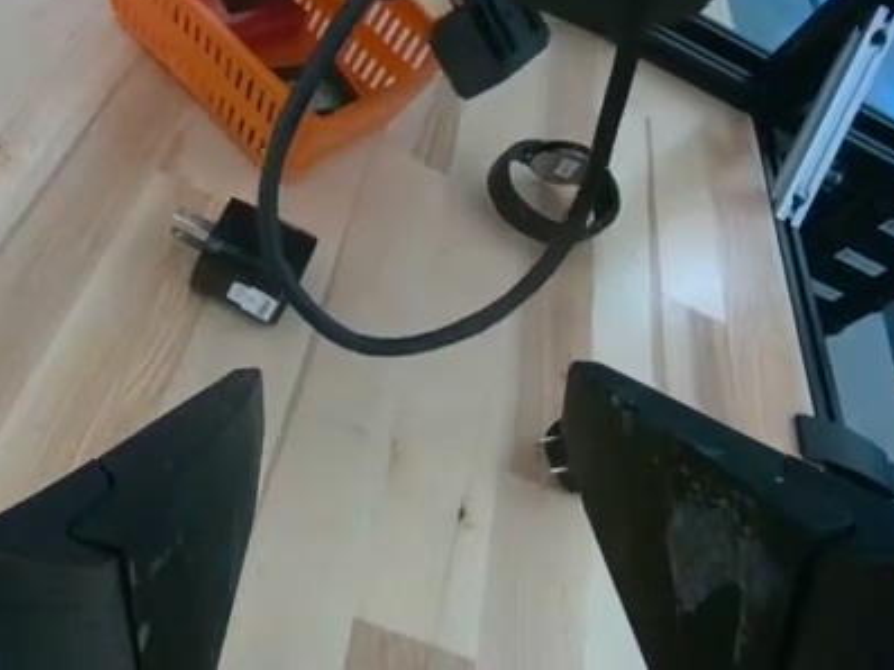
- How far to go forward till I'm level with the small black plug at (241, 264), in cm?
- 15.9 cm
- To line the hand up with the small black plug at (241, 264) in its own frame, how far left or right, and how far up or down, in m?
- 0.054 m left / 0.034 m down
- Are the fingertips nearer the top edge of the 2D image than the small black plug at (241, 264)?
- no
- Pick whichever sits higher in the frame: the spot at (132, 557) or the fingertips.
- the fingertips
